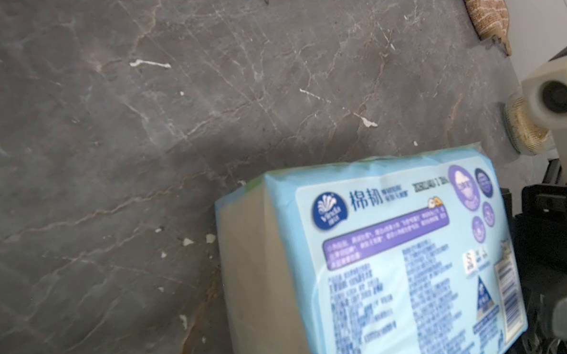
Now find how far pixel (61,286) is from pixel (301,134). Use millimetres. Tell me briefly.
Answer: About 119 millimeters apart.
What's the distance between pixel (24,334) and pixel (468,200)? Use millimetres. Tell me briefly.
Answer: It comes to 166 millimeters.
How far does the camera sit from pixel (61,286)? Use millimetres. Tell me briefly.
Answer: The camera is 106 millimeters from pixel (61,286).
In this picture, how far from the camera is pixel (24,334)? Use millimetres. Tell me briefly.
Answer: The camera is 99 millimeters from pixel (24,334).
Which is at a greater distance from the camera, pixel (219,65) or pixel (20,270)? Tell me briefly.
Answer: Pixel (219,65) is deeper.
